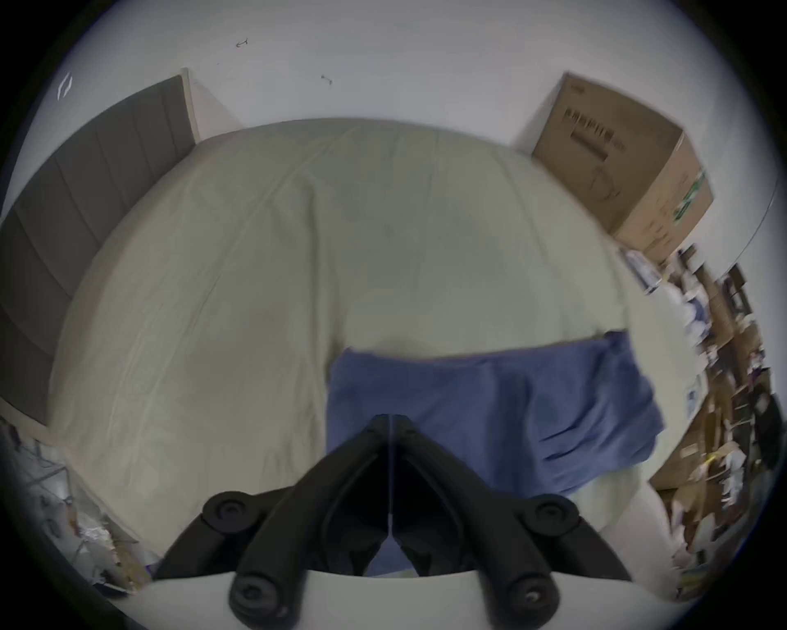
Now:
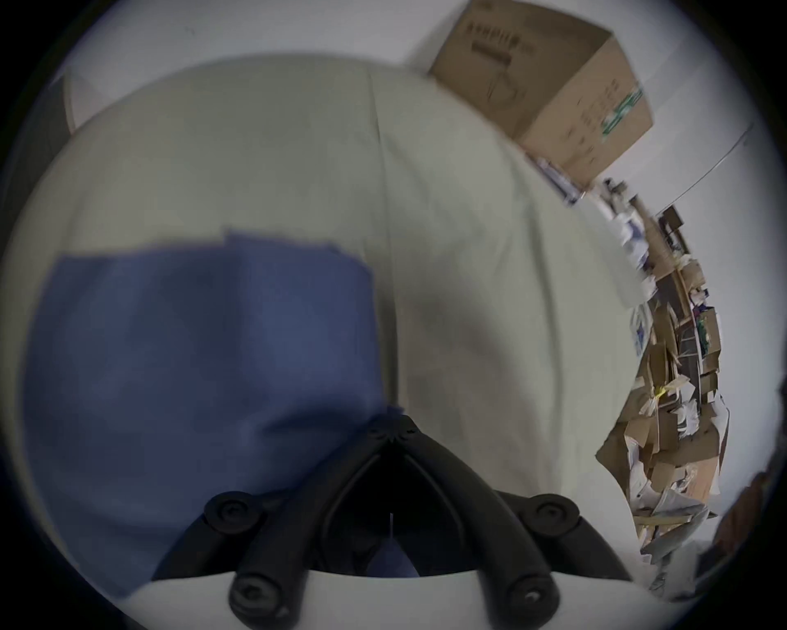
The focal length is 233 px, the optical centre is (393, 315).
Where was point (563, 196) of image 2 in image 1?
[644, 287]
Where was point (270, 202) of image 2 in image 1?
[522, 316]
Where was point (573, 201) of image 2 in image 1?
[652, 290]
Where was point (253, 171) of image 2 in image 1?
[503, 288]
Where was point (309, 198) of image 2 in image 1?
[538, 316]
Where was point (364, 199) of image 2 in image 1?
[558, 318]
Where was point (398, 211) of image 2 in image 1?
[572, 326]
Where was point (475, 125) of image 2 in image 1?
[586, 228]
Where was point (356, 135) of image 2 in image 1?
[539, 261]
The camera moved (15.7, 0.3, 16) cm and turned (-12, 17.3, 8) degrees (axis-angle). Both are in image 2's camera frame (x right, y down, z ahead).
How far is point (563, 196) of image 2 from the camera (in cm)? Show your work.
Match in image 1: (644, 287)
Lens distortion: too large to triangulate
Depth by eye ≈ 39.2 cm
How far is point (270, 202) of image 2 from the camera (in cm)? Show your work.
Match in image 1: (522, 316)
Lens distortion: too large to triangulate
Depth by eye ≈ 13.4 cm
